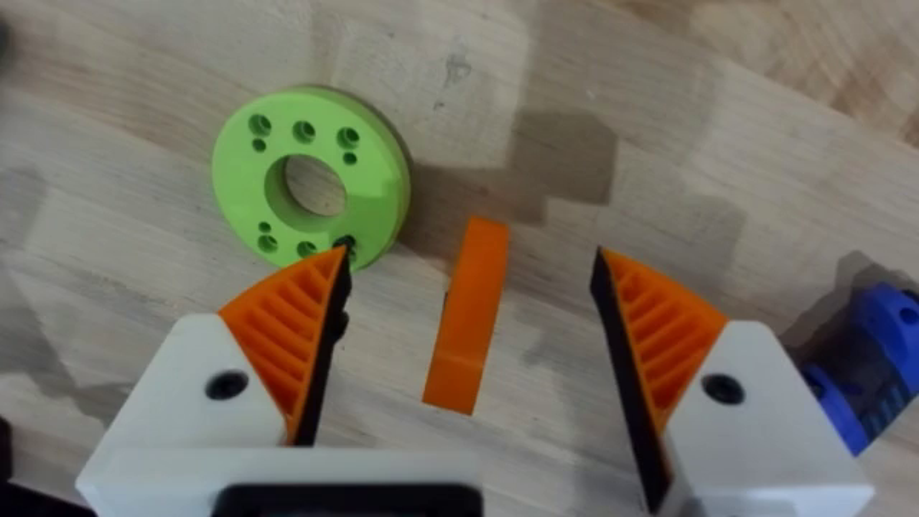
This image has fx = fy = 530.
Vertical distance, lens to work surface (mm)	234
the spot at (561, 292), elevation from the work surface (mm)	0
